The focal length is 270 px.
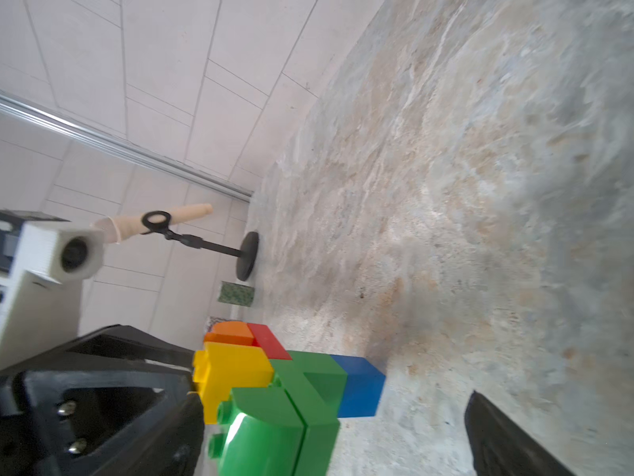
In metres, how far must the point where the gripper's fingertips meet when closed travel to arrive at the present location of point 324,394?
0.107

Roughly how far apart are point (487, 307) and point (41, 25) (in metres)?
0.792

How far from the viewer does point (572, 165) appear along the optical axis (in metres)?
0.140

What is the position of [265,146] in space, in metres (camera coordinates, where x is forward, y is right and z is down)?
(0.717, -0.134, -0.218)

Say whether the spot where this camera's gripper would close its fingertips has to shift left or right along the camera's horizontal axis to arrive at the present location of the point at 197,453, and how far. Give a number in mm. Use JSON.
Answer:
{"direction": "left", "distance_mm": 45}

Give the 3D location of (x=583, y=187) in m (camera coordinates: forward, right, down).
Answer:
(0.134, 0.140, -0.025)

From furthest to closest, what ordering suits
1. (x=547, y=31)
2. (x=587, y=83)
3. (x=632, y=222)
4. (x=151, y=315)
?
(x=151, y=315) > (x=547, y=31) > (x=587, y=83) > (x=632, y=222)

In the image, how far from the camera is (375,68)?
1.197 feet

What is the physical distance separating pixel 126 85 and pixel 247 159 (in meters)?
0.284

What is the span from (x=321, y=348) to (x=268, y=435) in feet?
0.639

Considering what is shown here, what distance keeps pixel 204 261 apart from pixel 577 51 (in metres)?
0.810

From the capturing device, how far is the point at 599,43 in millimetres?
146

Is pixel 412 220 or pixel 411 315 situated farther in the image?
pixel 412 220

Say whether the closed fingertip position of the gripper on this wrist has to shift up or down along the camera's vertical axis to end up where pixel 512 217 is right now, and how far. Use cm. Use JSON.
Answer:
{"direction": "up", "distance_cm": 6.7}

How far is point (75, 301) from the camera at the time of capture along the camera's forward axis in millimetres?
189

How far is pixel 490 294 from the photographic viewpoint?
0.158 meters

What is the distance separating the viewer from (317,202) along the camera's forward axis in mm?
413

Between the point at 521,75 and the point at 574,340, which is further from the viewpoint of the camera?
the point at 521,75

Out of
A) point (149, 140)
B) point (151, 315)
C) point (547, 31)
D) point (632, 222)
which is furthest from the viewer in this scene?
point (149, 140)

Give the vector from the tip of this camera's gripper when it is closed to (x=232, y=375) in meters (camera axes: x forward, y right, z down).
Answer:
(0.059, -0.053, 0.017)

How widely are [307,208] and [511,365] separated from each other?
346 mm

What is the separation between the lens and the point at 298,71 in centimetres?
53.2

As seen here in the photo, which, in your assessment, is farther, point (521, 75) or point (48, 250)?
point (521, 75)

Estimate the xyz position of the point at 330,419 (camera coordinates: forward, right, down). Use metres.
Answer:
(0.130, 0.007, 0.085)

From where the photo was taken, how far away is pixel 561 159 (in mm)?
146

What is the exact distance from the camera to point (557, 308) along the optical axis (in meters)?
0.128

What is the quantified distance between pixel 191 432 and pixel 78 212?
2.681 ft
